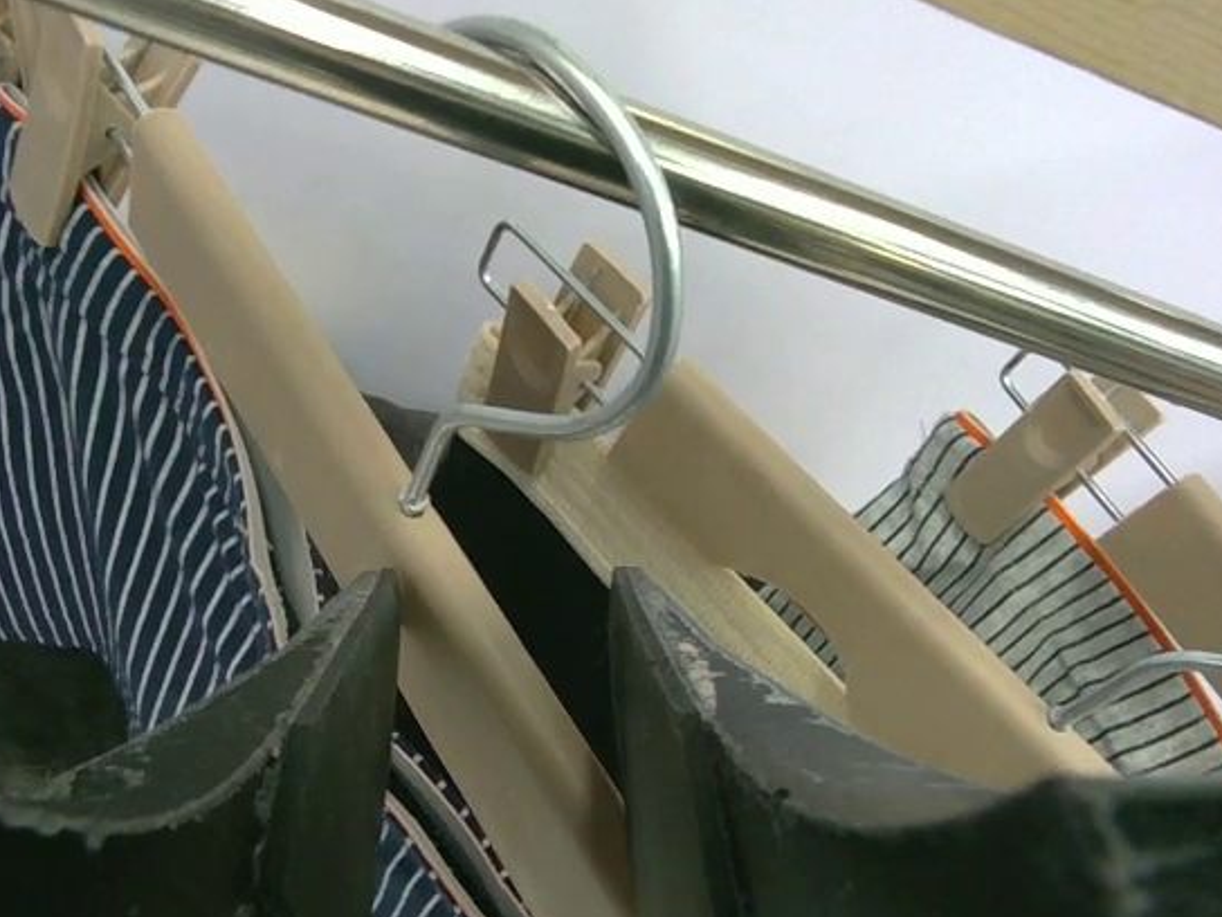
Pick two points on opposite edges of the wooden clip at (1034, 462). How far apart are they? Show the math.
Real size: about 1.9 cm
Endpoints: (1006, 431), (1058, 488)
Size in the image = sqrt((1058 - 1006)^2 + (488 - 431)^2) = 77 px
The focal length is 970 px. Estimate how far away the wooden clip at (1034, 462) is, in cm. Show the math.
Distance = focal length * real size / size in the image = 970 * 1.9 / 77 = 23.9 cm
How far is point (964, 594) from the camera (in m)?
0.28
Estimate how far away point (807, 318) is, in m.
0.57
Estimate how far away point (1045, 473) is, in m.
0.26
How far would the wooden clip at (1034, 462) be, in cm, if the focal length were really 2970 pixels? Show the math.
Distance = focal length * real size / size in the image = 2970 * 1.9 / 77 = 73.3 cm
